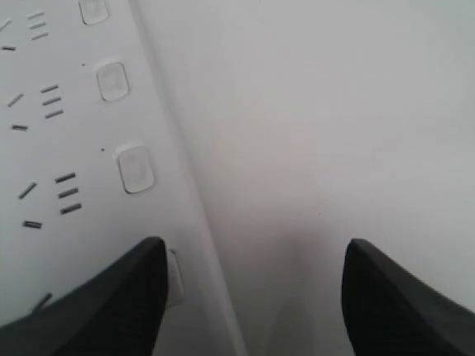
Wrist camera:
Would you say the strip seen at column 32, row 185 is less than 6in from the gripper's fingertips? yes
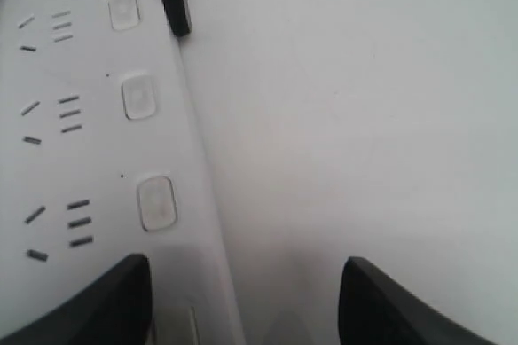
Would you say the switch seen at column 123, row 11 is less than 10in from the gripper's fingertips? yes
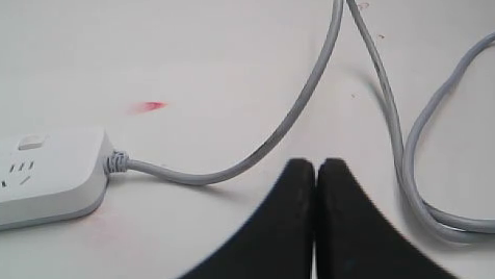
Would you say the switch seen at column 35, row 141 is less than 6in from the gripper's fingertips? no
